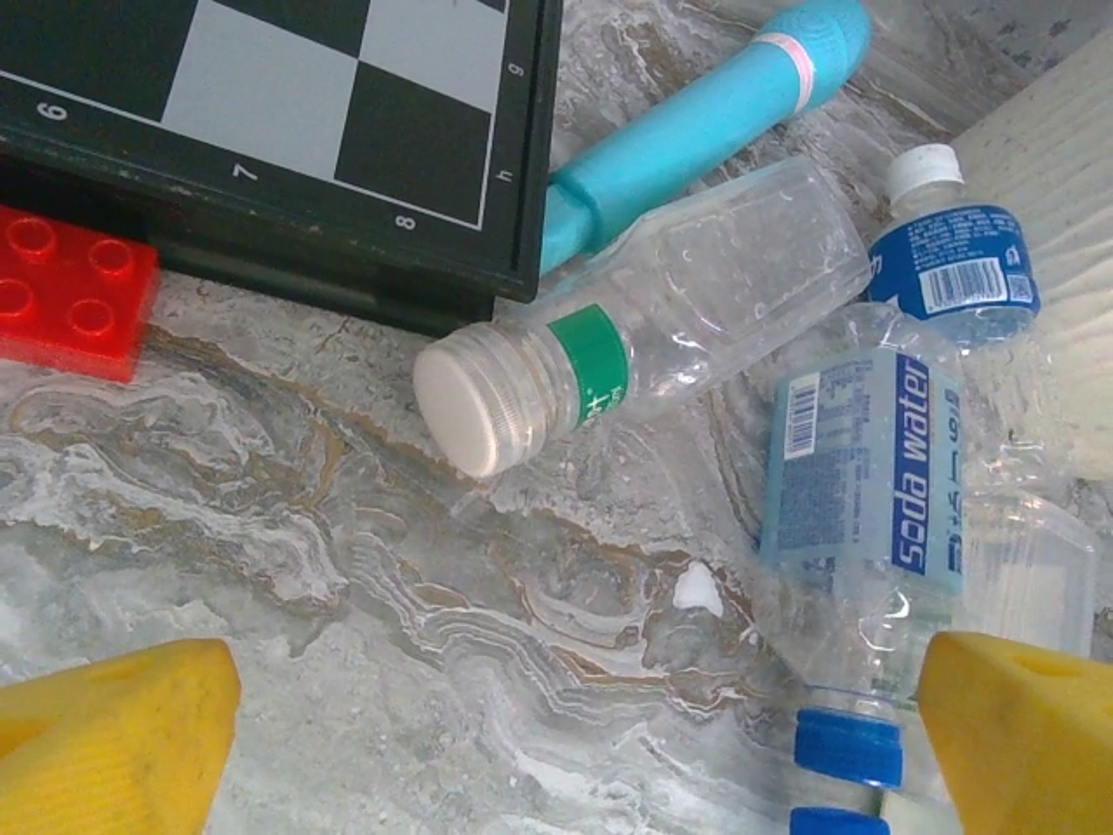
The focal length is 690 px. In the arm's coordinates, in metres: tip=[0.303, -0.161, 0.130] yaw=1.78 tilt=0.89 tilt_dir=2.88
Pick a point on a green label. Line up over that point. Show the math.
Green label: pixel (588, 338)
Spot straight below the gripper: (376, 661)
Offset right in the image ≈ 0.038 m
Offset up in the image ≈ 0.085 m
Image right, in the arm's axes = (cos(yaw), sin(yaw)) = (cos(1.78), sin(1.78)) = (-0.208, 0.978)
Image up, in the arm's axes = (-sin(yaw), cos(yaw)) = (-0.978, -0.208)
Move = offset right × image right + offset up × image up = 0.038 × (-0.208, 0.978) + 0.085 × (-0.978, -0.208) = (-0.091, 0.019) m
Goal = tip + move = (0.303, -0.161) + (-0.091, 0.019) = (0.212, -0.142) m
Distance to move = √((-0.091)² + 0.019²) = 0.093 m
Lined up to begin with (within 0.02 m)? 0.093 ≥ 0.02, so no
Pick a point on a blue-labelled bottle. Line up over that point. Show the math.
Blue-labelled bottle: pixel (952, 261)
Spot straight below the gripper: (376, 661)
Offset right in the image ≈ 0.207 m
Offset up in the image ≈ 0.153 m
Image right, in the arm's axes = (cos(yaw), sin(yaw)) = (cos(1.78), sin(1.78)) = (-0.208, 0.978)
Image up, in the arm's axes = (-sin(yaw), cos(yaw)) = (-0.978, -0.208)
Move = offset right × image right + offset up × image up = 0.207 × (-0.208, 0.978) + 0.153 × (-0.978, -0.208) = (-0.193, 0.171) m
Goal = tip + move = (0.303, -0.161) + (-0.193, 0.171) = (0.110, 0.010) m
Distance to move = √((-0.193)² + 0.171²) = 0.258 m
Lined up to begin with (within 0.02 m)? 0.258 ≥ 0.02, so no
